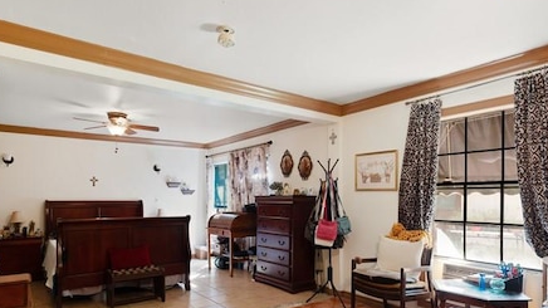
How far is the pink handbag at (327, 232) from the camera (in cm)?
423.6
